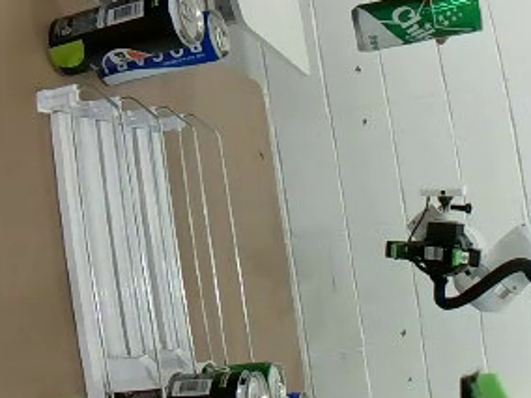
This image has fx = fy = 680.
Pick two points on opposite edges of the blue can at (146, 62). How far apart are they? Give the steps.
Actual size: about 13.3 cm
Edges: (103, 80), (226, 30)
Apparent size = sqrt((226 - 103)^2 + (80 - 30)^2) = 133 px
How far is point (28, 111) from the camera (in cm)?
53.8
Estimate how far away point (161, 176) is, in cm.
75.8
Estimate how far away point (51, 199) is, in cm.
55.6
